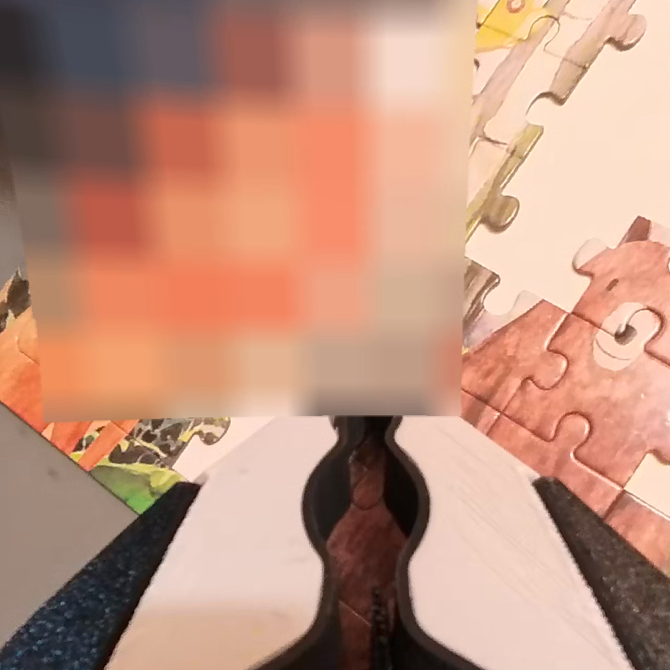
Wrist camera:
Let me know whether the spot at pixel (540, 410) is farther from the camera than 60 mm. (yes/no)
yes
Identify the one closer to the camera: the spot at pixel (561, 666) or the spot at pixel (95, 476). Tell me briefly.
The nearer one is the spot at pixel (561, 666).
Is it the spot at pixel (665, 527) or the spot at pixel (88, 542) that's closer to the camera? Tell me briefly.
Closer: the spot at pixel (665, 527)
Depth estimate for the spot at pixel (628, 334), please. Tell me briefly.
About 142 mm.
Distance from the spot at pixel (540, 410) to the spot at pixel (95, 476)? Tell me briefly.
Somewhere around 126 mm.
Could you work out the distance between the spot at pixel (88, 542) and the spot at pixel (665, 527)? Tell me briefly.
Approximately 152 mm.
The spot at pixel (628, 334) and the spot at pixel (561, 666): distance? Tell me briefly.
~103 mm
